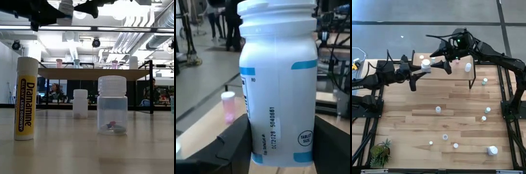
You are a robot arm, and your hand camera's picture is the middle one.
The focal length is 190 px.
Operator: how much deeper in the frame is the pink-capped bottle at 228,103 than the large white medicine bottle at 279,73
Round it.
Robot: 29 cm.
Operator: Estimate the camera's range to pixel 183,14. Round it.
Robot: 431 cm.
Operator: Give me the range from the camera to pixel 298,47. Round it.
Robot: 8 cm.
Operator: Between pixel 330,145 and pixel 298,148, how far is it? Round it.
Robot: 2 cm.
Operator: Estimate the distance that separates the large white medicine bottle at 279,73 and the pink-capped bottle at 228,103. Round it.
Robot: 30 cm.
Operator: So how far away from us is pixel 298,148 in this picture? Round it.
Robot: 9 cm.
